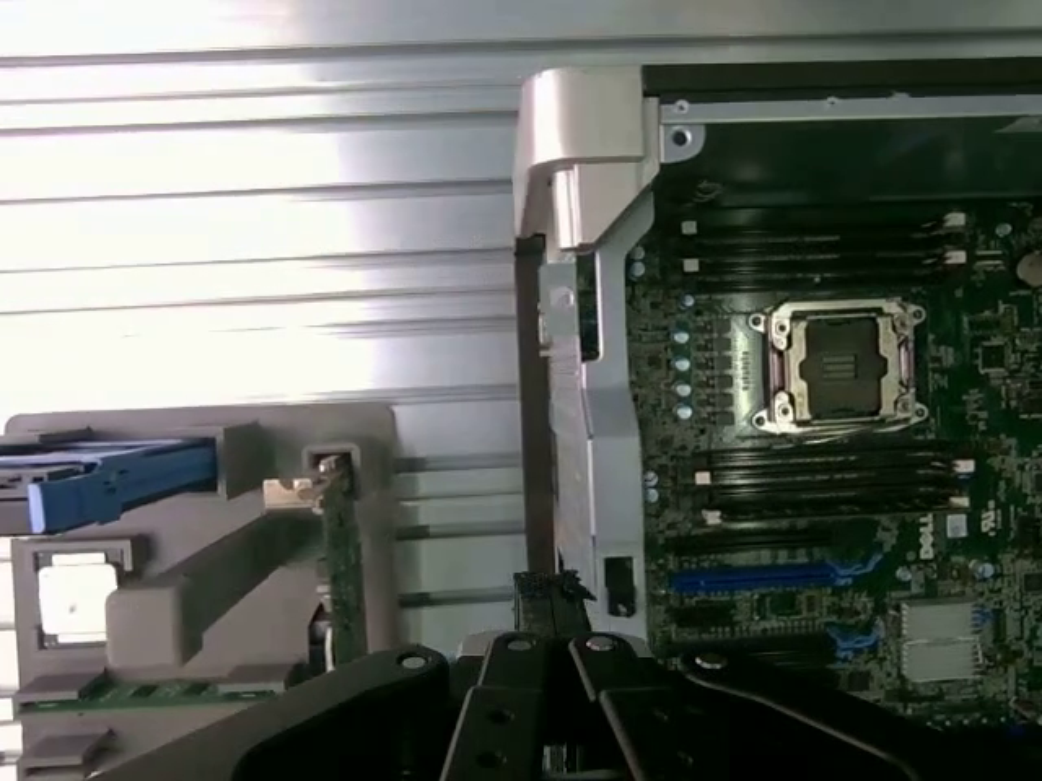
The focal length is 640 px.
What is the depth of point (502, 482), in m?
0.38
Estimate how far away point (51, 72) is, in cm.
36.4
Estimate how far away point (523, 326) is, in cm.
35.6
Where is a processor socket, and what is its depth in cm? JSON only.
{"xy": [840, 357], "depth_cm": 35.8}
